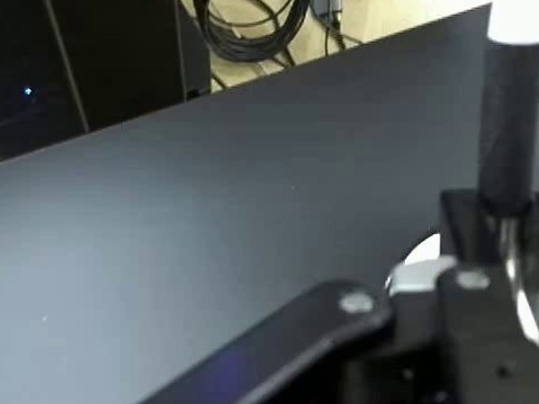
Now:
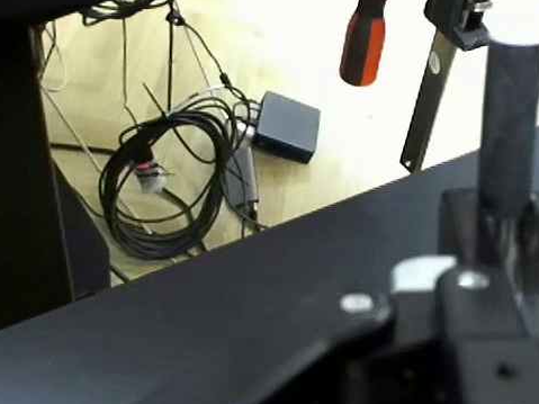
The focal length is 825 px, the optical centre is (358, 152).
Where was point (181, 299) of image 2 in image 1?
[287, 101]
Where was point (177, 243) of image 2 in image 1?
[264, 48]
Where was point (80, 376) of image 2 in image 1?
[205, 158]
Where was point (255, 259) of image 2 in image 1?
[351, 70]
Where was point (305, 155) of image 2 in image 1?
out of view
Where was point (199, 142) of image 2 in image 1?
out of view
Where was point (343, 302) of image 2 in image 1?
on the gripper
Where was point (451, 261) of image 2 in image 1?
on the gripper
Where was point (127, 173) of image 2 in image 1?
out of view
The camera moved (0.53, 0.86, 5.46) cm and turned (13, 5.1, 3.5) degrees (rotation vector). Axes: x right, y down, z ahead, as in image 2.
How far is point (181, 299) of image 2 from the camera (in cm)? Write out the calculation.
In image 1: (287, 101)
Lens distortion: small
Corrected for the turn = (287, 101) rotated by (-13, -5.1, -3.5) degrees = (213, 297)
Shift in x = 213 - 181 = 32 px
Pixels from centre = 213 - 358 = -145 px
Depth = (focal length · move right - pixels from centre · move ahead) / shift = (825 · 0.53 - (-145) · 5.46) / 32 = (437.25 - (-791.7)) / 32 = 1228.95 / 32 = 38.4 cm
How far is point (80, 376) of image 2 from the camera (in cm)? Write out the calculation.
In image 1: (205, 158)
Lens distortion: small
Corrected for the turn = (205, 158) rotated by (-13, -5.1, -3.5) degrees = (128, 363)
Shift in x = 128 - 80 = 48 px
Pixels from centre = 128 - 358 = -230 px
Depth = (focal length · move right - pixels from centre · move ahead) / shift = (825 · 0.53 - (-230) · 5.46) / 48 = (437.25 - (-1255.8)) / 48 = 1693.05 / 48 = 35.3 cm
